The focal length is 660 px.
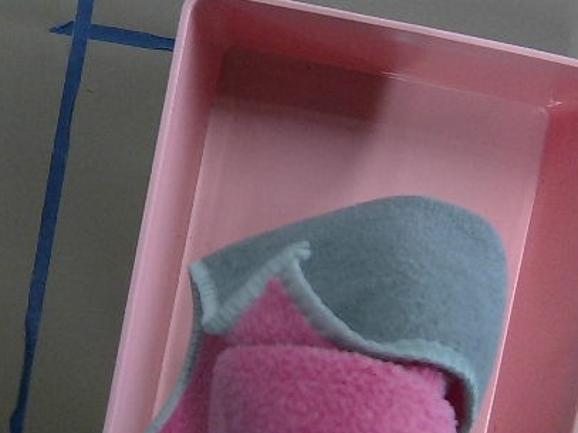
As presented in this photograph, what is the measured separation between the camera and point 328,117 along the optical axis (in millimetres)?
431

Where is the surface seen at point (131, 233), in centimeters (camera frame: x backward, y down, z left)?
(-43.9, 1.1, 10.3)

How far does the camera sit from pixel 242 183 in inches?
17.13

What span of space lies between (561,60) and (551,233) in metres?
0.12

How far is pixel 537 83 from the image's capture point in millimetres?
378

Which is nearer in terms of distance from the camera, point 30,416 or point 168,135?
point 168,135

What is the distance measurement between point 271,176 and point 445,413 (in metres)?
0.26

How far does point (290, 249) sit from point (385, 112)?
228 millimetres

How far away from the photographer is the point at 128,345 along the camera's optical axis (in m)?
0.34

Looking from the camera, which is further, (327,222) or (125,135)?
(125,135)

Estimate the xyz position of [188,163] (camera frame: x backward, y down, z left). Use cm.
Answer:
(-39.5, -3.2, 6.0)

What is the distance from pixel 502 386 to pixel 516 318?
0.154 ft

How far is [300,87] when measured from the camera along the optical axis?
429mm

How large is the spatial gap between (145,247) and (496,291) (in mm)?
179

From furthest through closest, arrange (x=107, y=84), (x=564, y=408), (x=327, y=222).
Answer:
(x=107, y=84)
(x=564, y=408)
(x=327, y=222)

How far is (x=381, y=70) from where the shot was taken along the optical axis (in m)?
0.42

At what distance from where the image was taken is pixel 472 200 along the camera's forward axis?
43.7cm

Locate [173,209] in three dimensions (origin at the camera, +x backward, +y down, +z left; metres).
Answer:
(-0.381, -0.004, 0.066)

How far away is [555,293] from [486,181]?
8.7 centimetres

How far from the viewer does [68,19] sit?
0.43 metres

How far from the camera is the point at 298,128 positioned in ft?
1.42

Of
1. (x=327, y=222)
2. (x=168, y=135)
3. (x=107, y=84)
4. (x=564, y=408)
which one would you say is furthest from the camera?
(x=107, y=84)
